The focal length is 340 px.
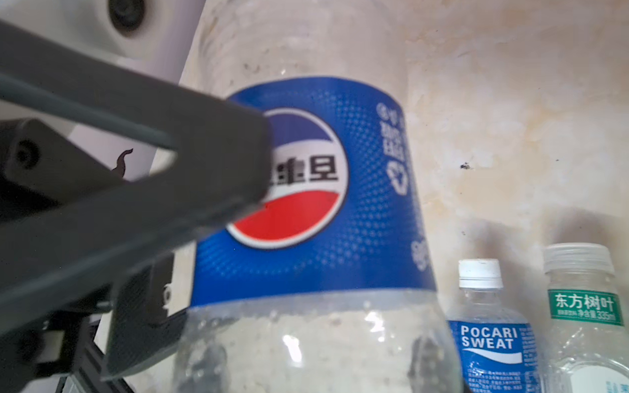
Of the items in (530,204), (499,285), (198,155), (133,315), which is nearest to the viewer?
(198,155)

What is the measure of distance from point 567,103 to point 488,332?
0.194 metres

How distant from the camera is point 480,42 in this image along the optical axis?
1.079ft

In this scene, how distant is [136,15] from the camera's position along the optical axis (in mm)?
131

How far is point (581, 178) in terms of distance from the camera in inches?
10.59

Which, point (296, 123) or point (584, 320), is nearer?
point (296, 123)

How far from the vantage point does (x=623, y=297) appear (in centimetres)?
24.7

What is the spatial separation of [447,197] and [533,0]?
0.646ft

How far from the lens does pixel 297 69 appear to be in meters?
0.071

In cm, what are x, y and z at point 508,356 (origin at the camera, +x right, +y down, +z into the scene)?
(13.0, 9.9, 23.2)

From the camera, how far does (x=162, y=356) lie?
12.4 centimetres

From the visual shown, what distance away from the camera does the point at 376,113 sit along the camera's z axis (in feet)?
0.235

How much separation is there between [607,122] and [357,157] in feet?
1.004

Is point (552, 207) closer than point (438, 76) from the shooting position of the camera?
Yes

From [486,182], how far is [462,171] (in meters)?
0.023

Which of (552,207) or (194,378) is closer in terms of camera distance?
(194,378)

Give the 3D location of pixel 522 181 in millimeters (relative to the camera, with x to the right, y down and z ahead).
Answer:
(183, -14, 292)

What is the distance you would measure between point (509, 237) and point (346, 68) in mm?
279

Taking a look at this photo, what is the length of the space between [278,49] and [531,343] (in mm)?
262

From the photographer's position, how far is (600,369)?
0.679 feet

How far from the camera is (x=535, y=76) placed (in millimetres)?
297

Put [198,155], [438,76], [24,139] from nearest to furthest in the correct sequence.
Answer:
[198,155]
[24,139]
[438,76]

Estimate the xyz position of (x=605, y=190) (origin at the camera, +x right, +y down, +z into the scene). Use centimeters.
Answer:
(22.8, -0.5, 26.0)
